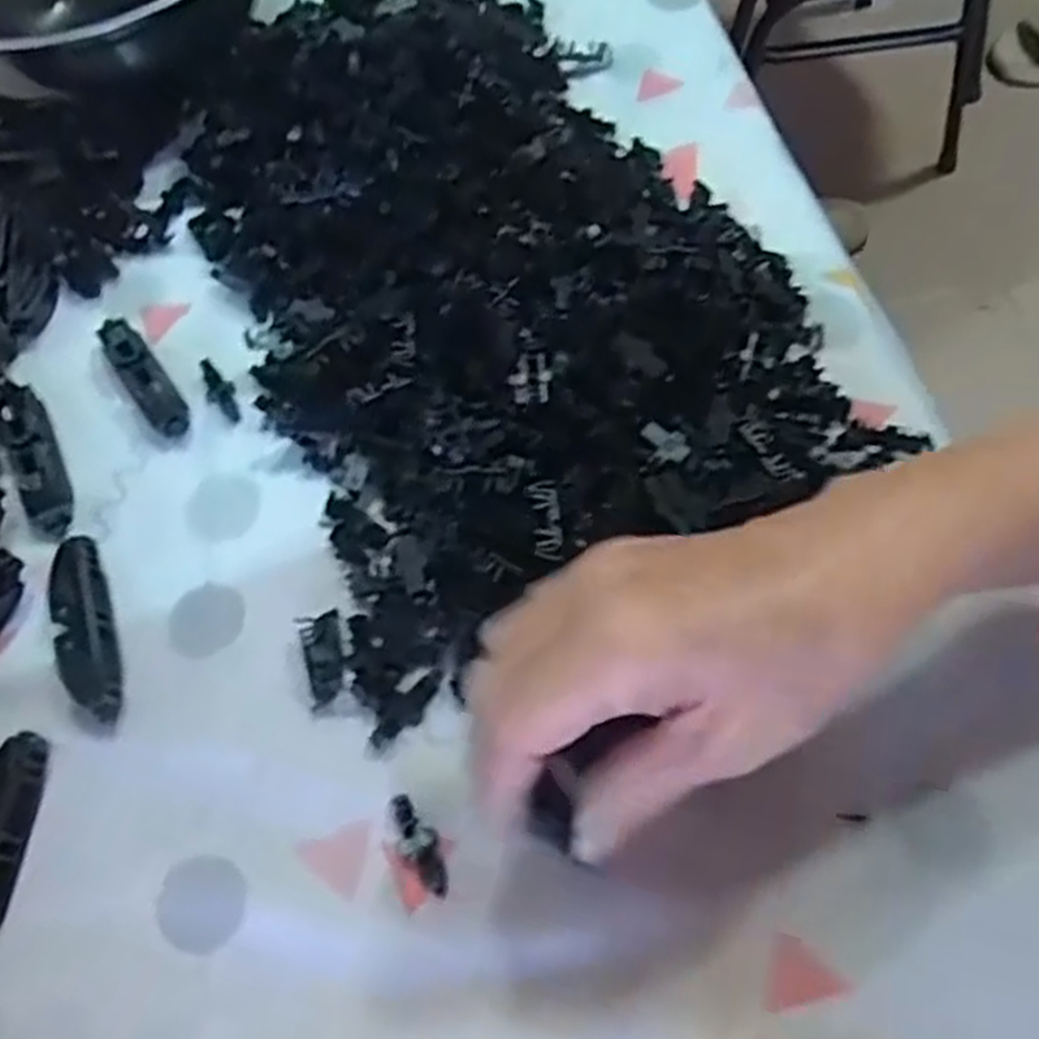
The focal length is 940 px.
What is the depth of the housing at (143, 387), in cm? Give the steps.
Endpoints: (105, 321), (183, 438)
Real size ~ 6.7 cm
Apparent size = sqrt((183 - 105)**2 + (438 - 321)**2) = 141 px
Distance = focal length * real size / apparent size = 940 * 6.7 / 141 = 44.7 cm
